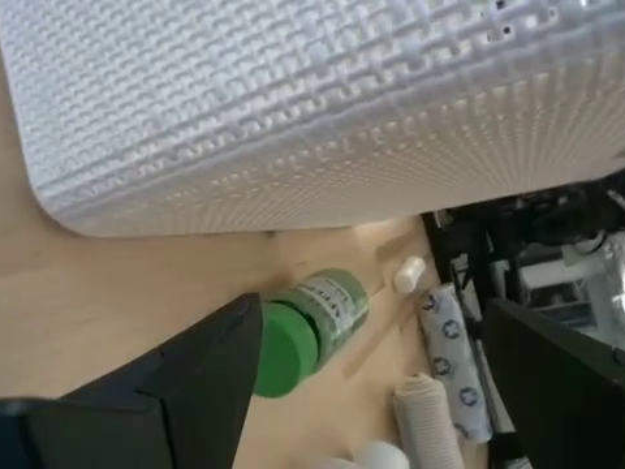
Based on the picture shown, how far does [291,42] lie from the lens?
0.309 ft

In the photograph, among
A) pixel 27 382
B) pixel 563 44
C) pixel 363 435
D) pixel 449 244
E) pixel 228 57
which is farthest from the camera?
pixel 449 244

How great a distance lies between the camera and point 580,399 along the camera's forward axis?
6.7 centimetres

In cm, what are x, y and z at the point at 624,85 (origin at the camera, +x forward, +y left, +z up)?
(8.5, -6.6, 3.2)

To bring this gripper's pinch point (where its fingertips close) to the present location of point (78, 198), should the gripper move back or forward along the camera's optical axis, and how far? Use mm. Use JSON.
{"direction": "forward", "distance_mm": 33}

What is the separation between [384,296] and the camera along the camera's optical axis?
0.46 metres

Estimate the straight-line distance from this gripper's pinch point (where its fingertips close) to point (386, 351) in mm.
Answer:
333

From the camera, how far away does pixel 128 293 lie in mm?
187

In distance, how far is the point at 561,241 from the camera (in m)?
0.61

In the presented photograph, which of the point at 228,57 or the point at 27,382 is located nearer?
the point at 228,57

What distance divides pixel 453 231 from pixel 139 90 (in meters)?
0.66

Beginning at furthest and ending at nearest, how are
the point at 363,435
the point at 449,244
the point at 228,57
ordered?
the point at 449,244, the point at 363,435, the point at 228,57

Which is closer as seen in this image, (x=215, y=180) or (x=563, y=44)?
(x=563, y=44)

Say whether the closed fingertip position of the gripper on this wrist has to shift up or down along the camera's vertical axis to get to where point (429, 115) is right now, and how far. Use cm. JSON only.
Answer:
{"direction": "up", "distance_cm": 4.6}

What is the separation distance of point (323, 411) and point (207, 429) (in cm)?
24.5

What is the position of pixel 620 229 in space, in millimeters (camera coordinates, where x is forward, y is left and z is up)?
(514, -393, 6)

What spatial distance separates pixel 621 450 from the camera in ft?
0.19

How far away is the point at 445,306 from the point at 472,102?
461 mm

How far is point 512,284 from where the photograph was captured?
703 millimetres

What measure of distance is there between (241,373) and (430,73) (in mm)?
72

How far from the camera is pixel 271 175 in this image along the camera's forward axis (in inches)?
4.59

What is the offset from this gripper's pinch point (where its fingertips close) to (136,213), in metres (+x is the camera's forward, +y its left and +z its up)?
(0.036, 0.075, 0.027)

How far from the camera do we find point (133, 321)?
0.19 metres

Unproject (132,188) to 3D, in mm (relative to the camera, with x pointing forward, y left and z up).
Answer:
(131, 55, 14)

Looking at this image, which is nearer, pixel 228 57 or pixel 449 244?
pixel 228 57

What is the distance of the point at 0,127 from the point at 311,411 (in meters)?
0.23

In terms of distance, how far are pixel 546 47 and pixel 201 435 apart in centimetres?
9.1
